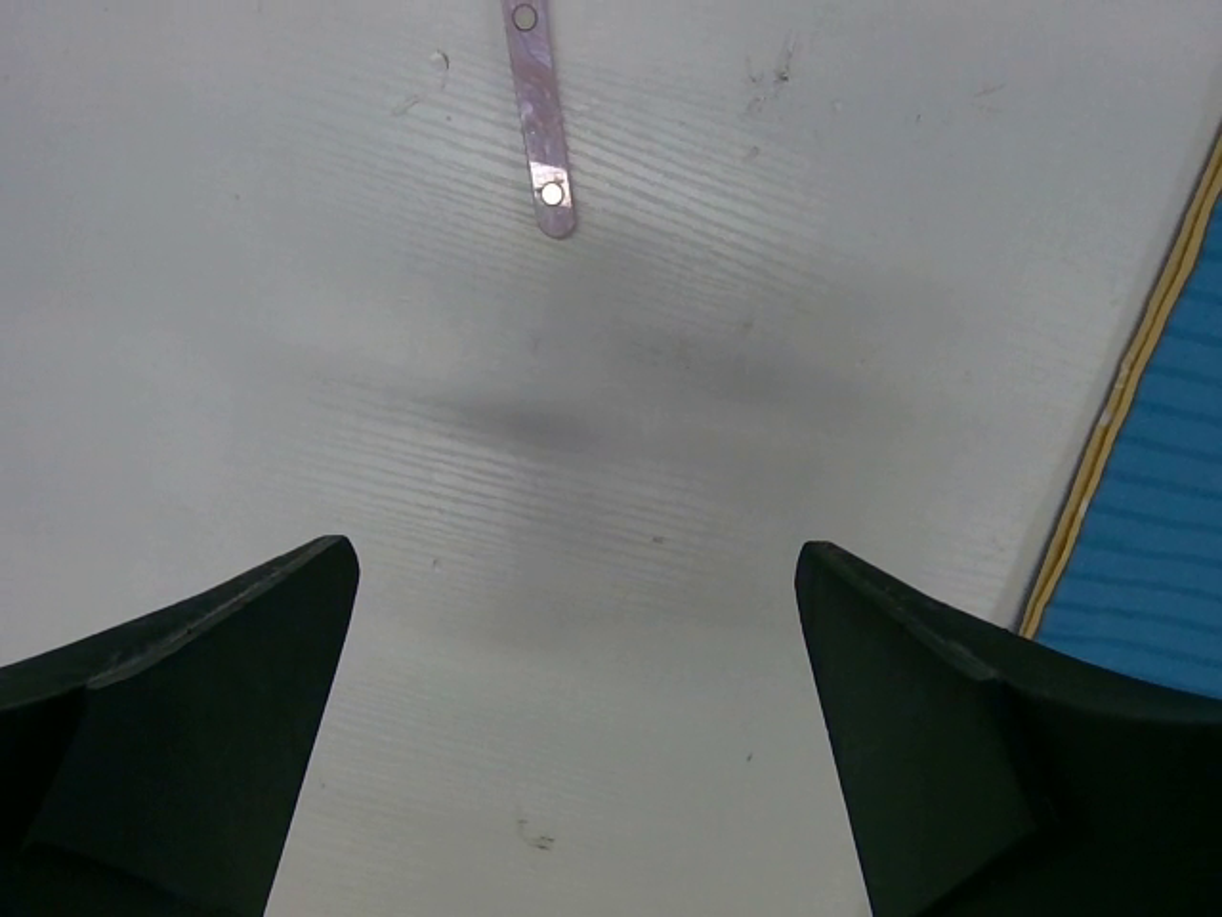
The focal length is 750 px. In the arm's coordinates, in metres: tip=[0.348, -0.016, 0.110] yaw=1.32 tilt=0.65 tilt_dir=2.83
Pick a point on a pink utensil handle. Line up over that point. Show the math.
Pink utensil handle: at (541, 113)
Where the gripper would land: (574, 455)
Gap right in the image ≈ -0.009 m
Gap up in the image ≈ 0.100 m
Image right, in the arm's axes = (cos(yaw), sin(yaw)) = (cos(1.32), sin(1.32)) = (0.248, 0.969)
Image up, in the arm's axes = (-sin(yaw), cos(yaw)) = (-0.969, 0.248)
Move = gap right × image right + gap up × image up = -0.009 × (0.248, 0.969) + 0.100 × (-0.969, 0.248) = (-0.099, 0.016) m
Goal = tip + move = (0.348, -0.016) + (-0.099, 0.016) = (0.249, 0.000) m
Distance to move = √((-0.099)² + 0.016²) = 0.100 m
Lined up before moving (within 0.02 m)? 0.100 ≥ 0.02, so no
